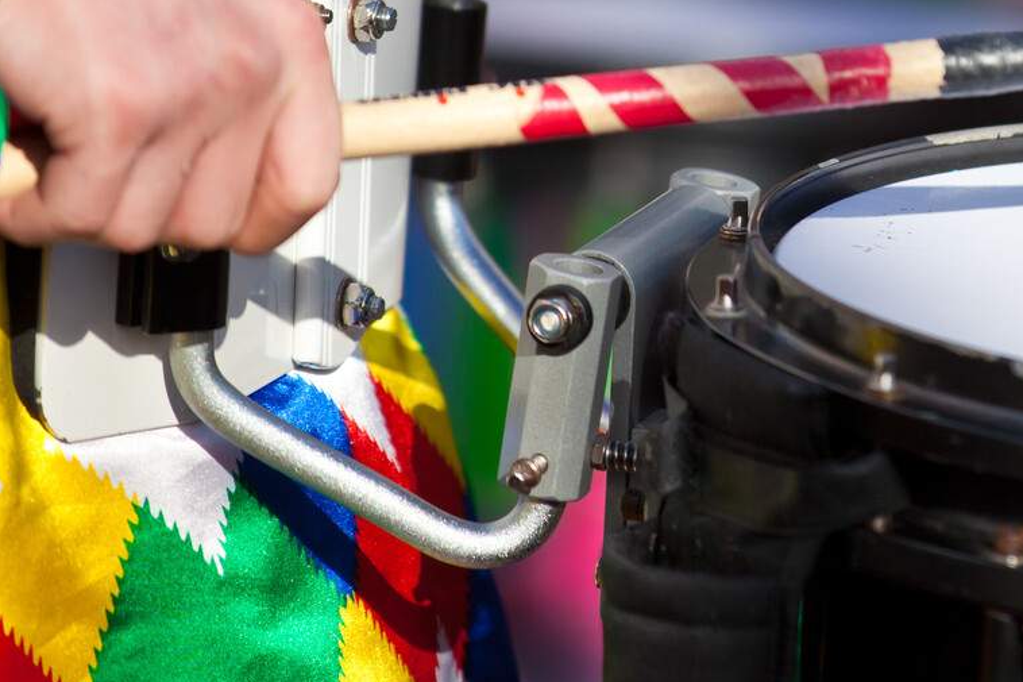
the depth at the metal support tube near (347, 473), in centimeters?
122.2 centimeters
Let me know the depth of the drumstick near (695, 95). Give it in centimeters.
117.8 centimeters
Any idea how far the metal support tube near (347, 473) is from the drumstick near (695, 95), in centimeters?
16.2 centimeters
